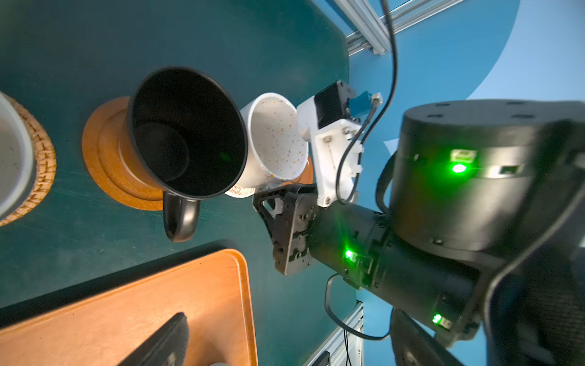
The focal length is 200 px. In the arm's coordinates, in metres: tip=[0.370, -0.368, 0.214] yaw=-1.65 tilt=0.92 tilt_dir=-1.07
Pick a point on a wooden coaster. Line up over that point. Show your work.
Wooden coaster: pixel (108, 170)
Where the gripper would land: (152, 249)
Offset right in the picture: about -0.036 m
Offset up in the picture: about 0.077 m
Picture right, in the arm's axes = (cos(yaw), sin(yaw)) = (cos(-1.65), sin(-1.65)) = (-0.079, -0.997)
Picture up, in the arm's axes = (-sin(yaw), cos(yaw)) = (0.997, -0.079)
Move = offset right * picture right + offset up * picture up = -0.036 * (-0.079, -0.997) + 0.077 * (0.997, -0.079) = (0.080, 0.030) m
Target = tip + move = (0.370, -0.368) + (0.080, 0.030) = (0.450, -0.338) m
Distance to move = sqrt(0.080^2 + 0.030^2) = 0.085 m
Lined up before the move (within 0.02 m)? 0.085 >= 0.02, so no
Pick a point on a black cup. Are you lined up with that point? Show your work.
Black cup: pixel (187, 140)
Where the gripper would land: (152, 249)
Offset right in the picture: about 0.032 m
Offset up in the picture: about 0.114 m
Picture right, in the arm's axes = (cos(yaw), sin(yaw)) = (cos(-1.65), sin(-1.65)) = (-0.079, -0.997)
Picture up, in the arm's axes = (-sin(yaw), cos(yaw)) = (0.997, -0.079)
Move = offset right * picture right + offset up * picture up = 0.032 * (-0.079, -0.997) + 0.114 * (0.997, -0.079) = (0.111, -0.041) m
Target = tip + move = (0.370, -0.368) + (0.111, -0.041) = (0.481, -0.409) m
Distance to move = sqrt(0.111^2 + (-0.041)^2) = 0.118 m
Lined up (within 0.02 m)? 0.118 >= 0.02, so no
